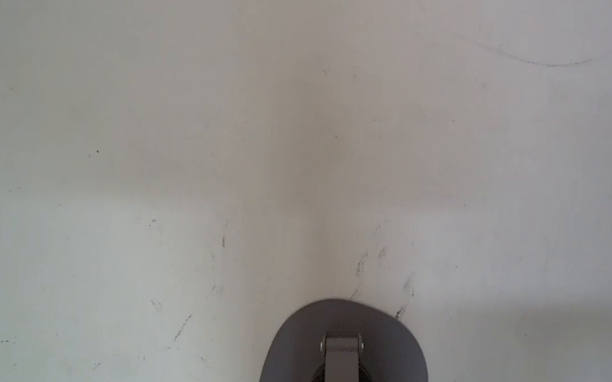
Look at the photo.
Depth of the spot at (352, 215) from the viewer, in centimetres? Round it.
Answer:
Somewhere near 20 cm.
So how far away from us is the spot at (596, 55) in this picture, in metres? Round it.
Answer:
0.19 m, roughly.
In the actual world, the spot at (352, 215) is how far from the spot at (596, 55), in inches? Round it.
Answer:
6 in
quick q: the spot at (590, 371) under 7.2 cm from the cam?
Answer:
Nope
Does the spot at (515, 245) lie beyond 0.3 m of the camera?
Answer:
Nope
